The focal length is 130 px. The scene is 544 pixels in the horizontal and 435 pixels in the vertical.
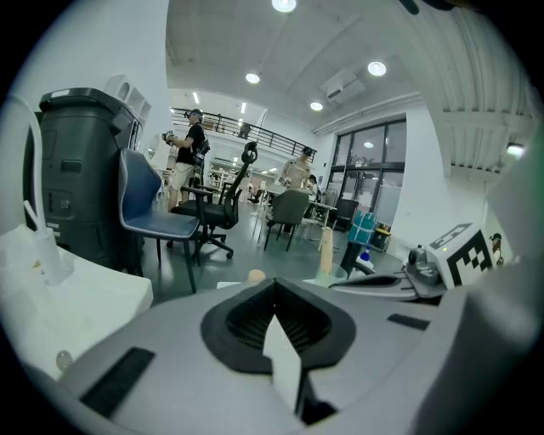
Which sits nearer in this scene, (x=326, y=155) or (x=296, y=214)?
(x=296, y=214)

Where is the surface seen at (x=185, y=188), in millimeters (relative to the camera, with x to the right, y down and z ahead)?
(-616, -201, 787)

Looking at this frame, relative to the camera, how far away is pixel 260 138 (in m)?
5.174

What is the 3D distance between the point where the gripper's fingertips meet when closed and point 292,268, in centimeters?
130.6

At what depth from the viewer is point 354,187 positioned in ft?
14.747

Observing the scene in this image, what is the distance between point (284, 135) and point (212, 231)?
5966mm

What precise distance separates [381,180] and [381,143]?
4.627 feet

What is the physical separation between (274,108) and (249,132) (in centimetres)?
158.1

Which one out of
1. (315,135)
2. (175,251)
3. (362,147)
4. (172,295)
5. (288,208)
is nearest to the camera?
(172,295)

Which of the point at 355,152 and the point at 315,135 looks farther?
the point at 315,135

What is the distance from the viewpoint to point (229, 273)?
3.215 ft

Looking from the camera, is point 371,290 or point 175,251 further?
point 175,251

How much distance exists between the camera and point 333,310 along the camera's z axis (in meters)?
0.056

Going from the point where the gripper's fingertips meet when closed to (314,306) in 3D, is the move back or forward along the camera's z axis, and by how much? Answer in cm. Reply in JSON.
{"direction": "back", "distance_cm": 4.7}

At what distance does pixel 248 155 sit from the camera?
3.481 feet

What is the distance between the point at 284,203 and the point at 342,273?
1.075 metres

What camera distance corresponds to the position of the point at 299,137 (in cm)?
568.2

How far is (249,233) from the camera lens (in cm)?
202.9

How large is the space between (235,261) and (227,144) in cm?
501.2

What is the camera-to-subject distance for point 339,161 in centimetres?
521.8

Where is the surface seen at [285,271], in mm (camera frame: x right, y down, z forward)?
(116, 549, 1222)

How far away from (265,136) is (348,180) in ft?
13.367

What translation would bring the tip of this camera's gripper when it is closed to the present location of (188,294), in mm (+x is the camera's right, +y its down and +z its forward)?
(-551, 442, 545)

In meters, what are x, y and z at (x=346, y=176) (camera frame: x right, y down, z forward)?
(3.095, -1.729, 4.900)

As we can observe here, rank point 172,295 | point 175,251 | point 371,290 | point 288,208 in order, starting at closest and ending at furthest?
point 371,290, point 172,295, point 175,251, point 288,208

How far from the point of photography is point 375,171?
12.056 ft

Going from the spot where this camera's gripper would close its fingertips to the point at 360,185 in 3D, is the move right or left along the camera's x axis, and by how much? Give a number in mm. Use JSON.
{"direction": "right", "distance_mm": 3306}
